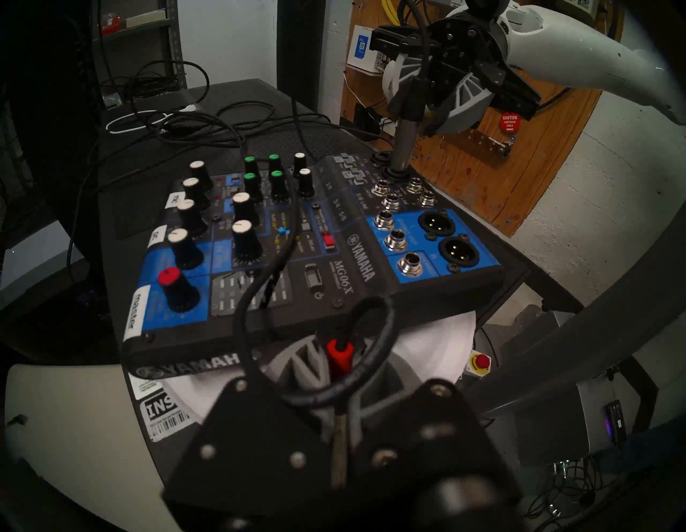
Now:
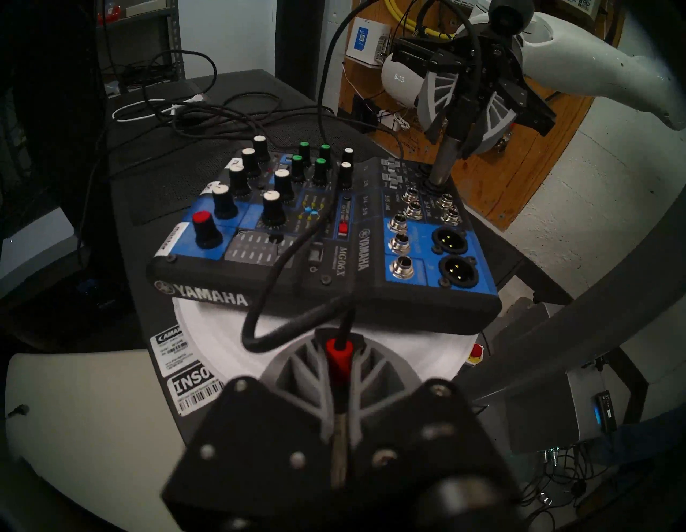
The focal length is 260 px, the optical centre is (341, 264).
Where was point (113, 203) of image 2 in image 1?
[99, 216]
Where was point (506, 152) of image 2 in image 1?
[510, 156]
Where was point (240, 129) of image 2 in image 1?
[231, 138]
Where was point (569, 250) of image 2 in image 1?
[577, 255]
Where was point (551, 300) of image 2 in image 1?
[560, 308]
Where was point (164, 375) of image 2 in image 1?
[137, 397]
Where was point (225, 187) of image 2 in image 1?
moved
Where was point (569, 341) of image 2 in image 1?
[579, 352]
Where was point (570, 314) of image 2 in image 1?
[580, 323]
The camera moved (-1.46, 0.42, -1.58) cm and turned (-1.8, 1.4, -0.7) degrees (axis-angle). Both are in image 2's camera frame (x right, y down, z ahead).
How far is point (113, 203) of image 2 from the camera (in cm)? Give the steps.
Match in image 1: (99, 216)
Lens distortion: too large to triangulate
Estimated depth ≈ 22.2 cm
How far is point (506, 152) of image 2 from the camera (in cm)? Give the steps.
Match in image 1: (510, 156)
Lens distortion: too large to triangulate
Estimated depth ≈ 95.3 cm
